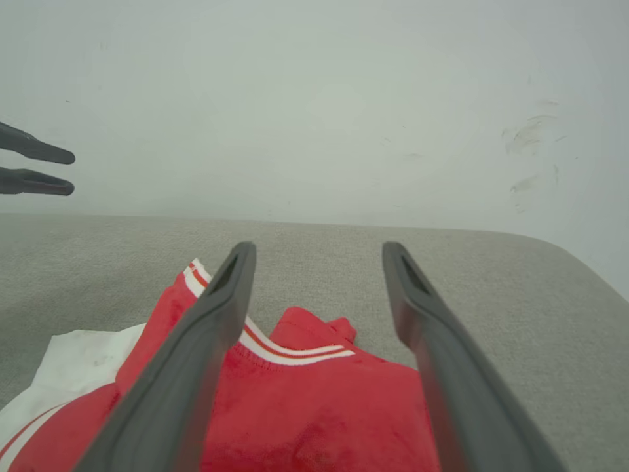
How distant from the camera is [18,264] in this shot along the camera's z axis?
0.36m

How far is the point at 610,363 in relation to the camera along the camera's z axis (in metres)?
0.26

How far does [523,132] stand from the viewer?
0.54m

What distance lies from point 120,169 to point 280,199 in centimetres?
33.1

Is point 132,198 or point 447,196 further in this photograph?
point 132,198

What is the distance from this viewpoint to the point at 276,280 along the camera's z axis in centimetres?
34.0

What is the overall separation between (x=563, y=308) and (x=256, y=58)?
0.55 meters

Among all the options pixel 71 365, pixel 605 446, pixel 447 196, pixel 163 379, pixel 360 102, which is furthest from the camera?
pixel 447 196

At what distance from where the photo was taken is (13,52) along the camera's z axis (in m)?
0.56

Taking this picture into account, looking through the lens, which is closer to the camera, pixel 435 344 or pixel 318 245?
pixel 435 344

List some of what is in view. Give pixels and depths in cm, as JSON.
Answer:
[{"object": "pale wall", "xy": [317, 98], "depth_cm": 55.1}, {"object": "garment", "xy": [317, 406], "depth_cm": 17.1}]

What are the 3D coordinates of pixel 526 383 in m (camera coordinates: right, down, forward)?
(0.162, 0.113, 0.239)

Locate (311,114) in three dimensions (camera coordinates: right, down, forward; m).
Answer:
(-0.005, -0.215, 0.563)

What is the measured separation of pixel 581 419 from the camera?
21.5 centimetres

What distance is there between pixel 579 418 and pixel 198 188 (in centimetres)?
64.5

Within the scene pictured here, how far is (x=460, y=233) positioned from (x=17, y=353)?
0.52 meters

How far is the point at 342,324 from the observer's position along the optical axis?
25.0cm

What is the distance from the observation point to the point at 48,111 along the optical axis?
1.984 ft
